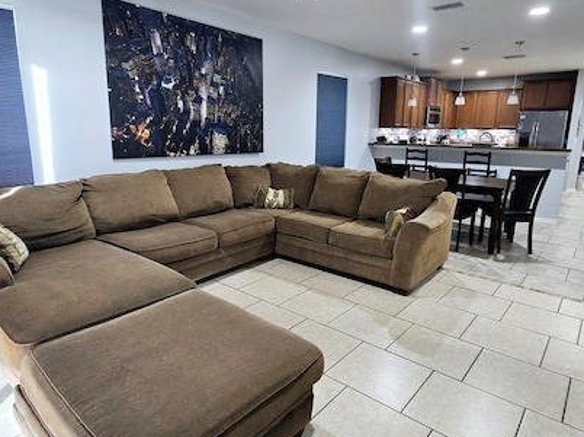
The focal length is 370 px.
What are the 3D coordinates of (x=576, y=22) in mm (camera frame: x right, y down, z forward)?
(3212, -2241, 4231)

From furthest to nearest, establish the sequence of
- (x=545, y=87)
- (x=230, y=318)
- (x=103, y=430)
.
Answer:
1. (x=545, y=87)
2. (x=230, y=318)
3. (x=103, y=430)

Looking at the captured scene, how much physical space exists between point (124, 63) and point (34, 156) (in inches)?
44.5

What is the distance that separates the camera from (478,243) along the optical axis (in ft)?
15.0

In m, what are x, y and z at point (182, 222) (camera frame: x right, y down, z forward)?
(-1.03, 0.03, 3.43)

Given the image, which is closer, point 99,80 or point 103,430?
point 103,430

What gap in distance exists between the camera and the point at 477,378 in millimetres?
2151

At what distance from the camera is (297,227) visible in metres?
3.68

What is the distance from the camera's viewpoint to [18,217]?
8.12ft

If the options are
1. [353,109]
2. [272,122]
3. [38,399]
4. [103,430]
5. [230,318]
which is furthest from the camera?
[353,109]

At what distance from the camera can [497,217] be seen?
402cm

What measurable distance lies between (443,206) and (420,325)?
123cm

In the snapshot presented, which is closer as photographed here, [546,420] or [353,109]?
[546,420]

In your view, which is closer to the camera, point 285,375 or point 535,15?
point 285,375

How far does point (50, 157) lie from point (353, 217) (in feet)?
9.20

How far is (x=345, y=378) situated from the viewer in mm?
2119

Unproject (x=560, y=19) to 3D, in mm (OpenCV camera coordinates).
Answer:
(2972, -2230, 4143)

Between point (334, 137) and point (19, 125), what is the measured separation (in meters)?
4.48

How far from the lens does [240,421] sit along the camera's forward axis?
4.13ft

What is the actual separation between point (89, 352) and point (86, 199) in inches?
72.5

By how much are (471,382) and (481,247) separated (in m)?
2.70

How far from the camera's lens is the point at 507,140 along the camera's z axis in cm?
865

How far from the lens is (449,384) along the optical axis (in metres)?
2.10
